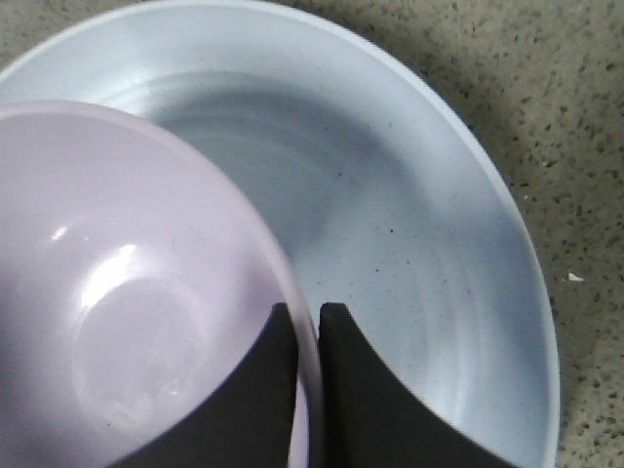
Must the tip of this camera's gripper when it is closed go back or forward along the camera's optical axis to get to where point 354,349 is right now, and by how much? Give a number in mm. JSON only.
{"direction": "back", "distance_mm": 28}

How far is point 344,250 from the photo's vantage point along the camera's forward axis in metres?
0.156

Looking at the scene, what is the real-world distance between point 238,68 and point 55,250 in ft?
0.272

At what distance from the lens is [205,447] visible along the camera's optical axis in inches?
2.41

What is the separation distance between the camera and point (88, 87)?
0.175 m

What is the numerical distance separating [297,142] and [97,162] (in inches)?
2.50

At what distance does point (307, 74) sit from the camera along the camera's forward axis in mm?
157

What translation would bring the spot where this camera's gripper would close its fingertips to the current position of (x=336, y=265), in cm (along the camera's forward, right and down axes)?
(3.5, 0.8, -1.6)

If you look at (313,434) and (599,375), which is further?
(599,375)

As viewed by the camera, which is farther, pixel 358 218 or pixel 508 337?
pixel 358 218

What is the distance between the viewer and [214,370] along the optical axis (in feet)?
0.471

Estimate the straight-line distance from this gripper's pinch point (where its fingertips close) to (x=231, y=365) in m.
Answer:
0.034

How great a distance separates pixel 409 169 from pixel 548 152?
1.83 inches

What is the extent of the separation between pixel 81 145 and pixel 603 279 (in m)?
0.153

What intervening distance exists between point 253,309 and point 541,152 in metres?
0.103

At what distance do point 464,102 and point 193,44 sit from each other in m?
0.095

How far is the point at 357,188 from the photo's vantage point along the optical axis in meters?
0.157

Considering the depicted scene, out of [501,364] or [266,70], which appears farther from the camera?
[266,70]

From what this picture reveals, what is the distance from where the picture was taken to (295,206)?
0.162m

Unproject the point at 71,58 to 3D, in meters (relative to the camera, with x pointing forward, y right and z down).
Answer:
(0.173, -0.086, -0.059)

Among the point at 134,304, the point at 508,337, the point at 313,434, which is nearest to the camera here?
the point at 313,434

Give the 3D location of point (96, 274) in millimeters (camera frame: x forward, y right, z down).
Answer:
(154, -68, 17)

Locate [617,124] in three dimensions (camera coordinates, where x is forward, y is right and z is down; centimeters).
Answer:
(15.2, 9.5, -3.1)

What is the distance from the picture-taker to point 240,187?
16.8 cm

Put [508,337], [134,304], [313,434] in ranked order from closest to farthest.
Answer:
[313,434]
[508,337]
[134,304]

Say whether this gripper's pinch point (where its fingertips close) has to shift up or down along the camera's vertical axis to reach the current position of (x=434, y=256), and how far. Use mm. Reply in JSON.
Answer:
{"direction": "up", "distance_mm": 19}

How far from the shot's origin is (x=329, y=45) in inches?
5.90
